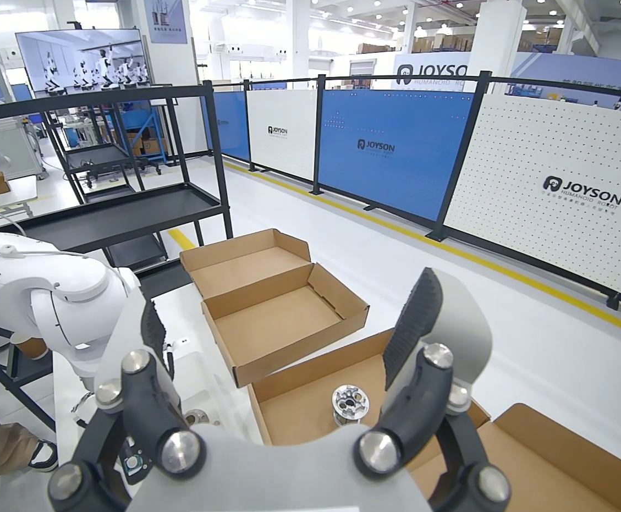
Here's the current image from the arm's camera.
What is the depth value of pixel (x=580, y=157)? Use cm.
118.8 centimetres.
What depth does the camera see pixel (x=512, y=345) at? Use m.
1.107 metres.
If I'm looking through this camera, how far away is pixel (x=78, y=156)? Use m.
1.592 metres.
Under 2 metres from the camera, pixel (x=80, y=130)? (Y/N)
N.
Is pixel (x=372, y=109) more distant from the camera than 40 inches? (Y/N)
Y.
